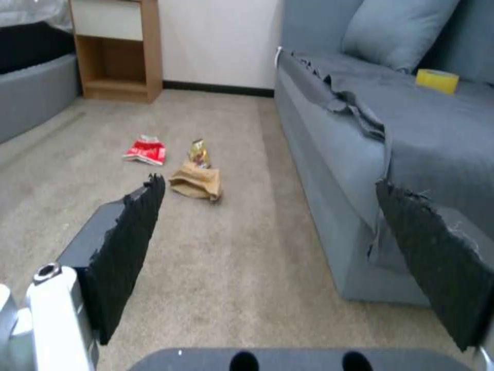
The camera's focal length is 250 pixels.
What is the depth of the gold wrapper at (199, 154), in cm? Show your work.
Real size ~ 8.0 cm
Edge pixels: (188, 158), (207, 152)
Size in the image = sqrt((207 - 188)**2 + (158 - 152)**2) = 20 px
Depth = focal length * real size / size in the image = 250 * 8.0 / 20 = 100.0 cm
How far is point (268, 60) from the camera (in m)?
1.780
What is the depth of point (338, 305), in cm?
58.1
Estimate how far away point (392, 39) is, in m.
1.070
